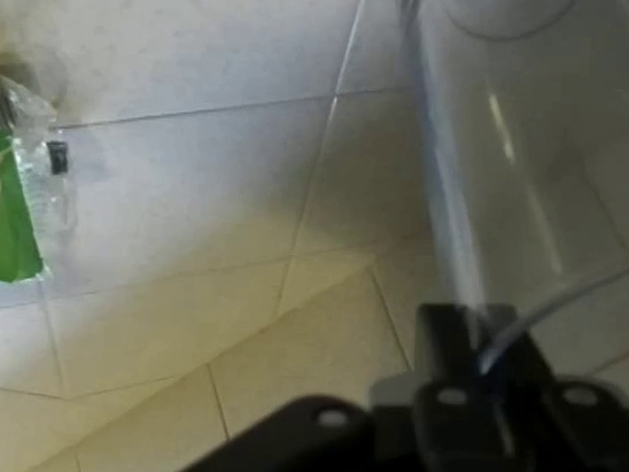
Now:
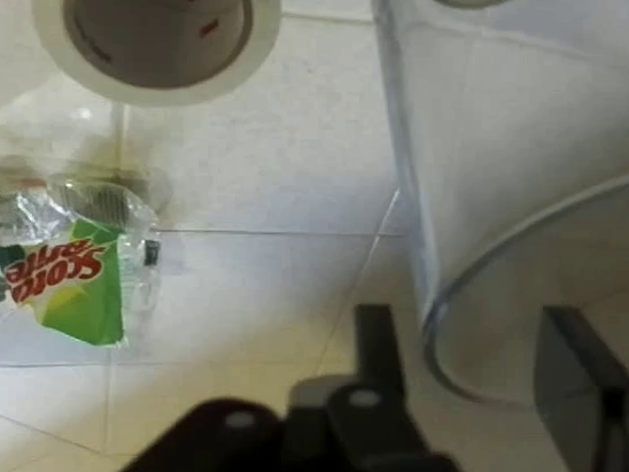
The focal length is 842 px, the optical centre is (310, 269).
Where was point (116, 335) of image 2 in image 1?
[34, 266]
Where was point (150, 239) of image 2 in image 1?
[53, 140]
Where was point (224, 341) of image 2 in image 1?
[174, 252]
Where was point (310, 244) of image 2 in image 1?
[255, 118]
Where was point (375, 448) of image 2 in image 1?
on the gripper
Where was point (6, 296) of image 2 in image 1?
out of view
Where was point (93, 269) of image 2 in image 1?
out of view
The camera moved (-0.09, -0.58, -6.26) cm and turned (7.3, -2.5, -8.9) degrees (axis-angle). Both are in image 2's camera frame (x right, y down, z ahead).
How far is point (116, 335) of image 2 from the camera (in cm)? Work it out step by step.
In image 1: (34, 266)
Lens distortion: small
Without the rotation = (34, 266) rotated by (-7.3, 2.5, 8.9) degrees = (68, 333)
Parallax in x = 68 - 116 = -48 px
Pixels from centre = 68 - 310 = -242 px
Depth = (focal length * move right - pixels from centre * move ahead) / parallax = (842 * (-0.09) - (-242) * (-6.26)) / (-48) = (-75.78 - 1514.92) / (-48) = -1590.7 / (-48) = 33.1 cm
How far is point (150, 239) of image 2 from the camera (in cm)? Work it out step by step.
In image 1: (53, 140)
Lens distortion: small
Without the rotation = (53, 140) rotated by (-7.3, 2.5, 8.9) degrees = (110, 214)
Parallax in x = 110 - 150 = -40 px
Pixels from centre = 110 - 310 = -200 px
Depth = (focal length * move right - pixels from centre * move ahead) / parallax = (842 * (-0.09) - (-200) * (-6.26)) / (-40) = (-75.78 - 1252) / (-40) = -1327.78 / (-40) = 33.2 cm
